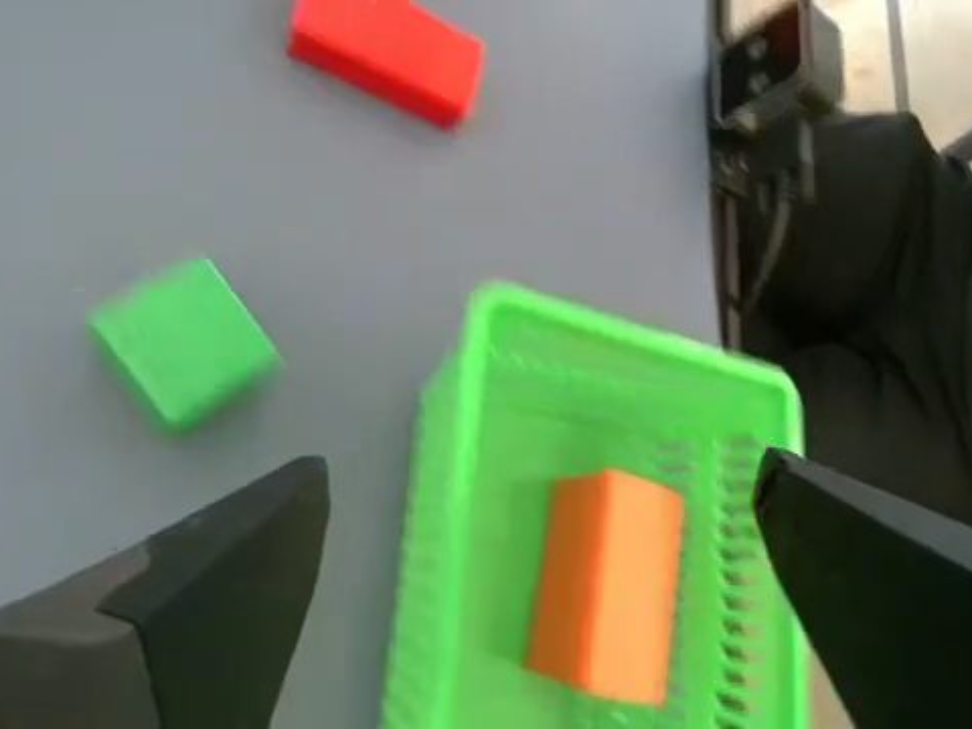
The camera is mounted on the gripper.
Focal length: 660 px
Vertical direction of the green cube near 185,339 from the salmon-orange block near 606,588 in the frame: up
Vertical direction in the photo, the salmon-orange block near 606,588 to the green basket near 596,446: up.
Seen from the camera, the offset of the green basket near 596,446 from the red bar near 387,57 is 7.5 centimetres right, 13.4 centimetres down and 2.6 centimetres forward.
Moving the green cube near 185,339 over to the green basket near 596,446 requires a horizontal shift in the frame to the right.
